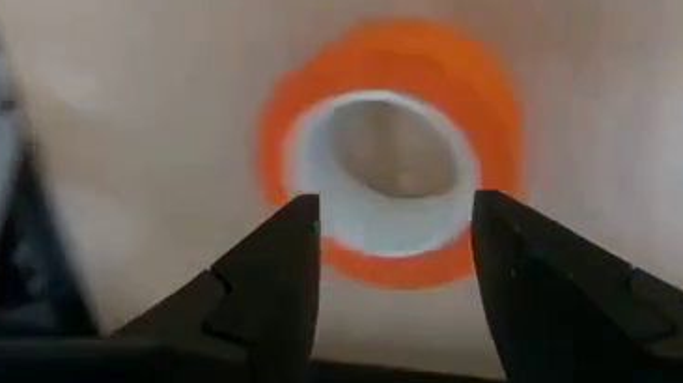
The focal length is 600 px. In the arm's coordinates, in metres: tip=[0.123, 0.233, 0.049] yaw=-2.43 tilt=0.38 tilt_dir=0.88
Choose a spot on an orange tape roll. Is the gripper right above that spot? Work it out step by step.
Orange tape roll: pixel (387, 152)
Spot straight below the gripper: (432, 141)
Error right in the picture ~ -0.017 m
Error up in the picture ~ -0.016 m
Picture right, in the arm's axes = (cos(yaw), sin(yaw)) = (cos(-2.43), sin(-2.43)) = (-0.757, -0.653)
Picture up, in the arm's axes = (-sin(yaw), cos(yaw)) = (0.653, -0.757)
Move = error right * picture right + error up * picture up = -0.017 * (-0.757, -0.653) + (-0.016) * (0.653, -0.757) = (0.002, 0.023) m
Target = tip + move = (0.123, 0.233) + (0.002, 0.023) = (0.125, 0.256) m
Length of the move = sqrt(0.002**2 + 0.023**2) = 0.023 m
Lined up (within 0.02 m)? 0.023 >= 0.02, so no
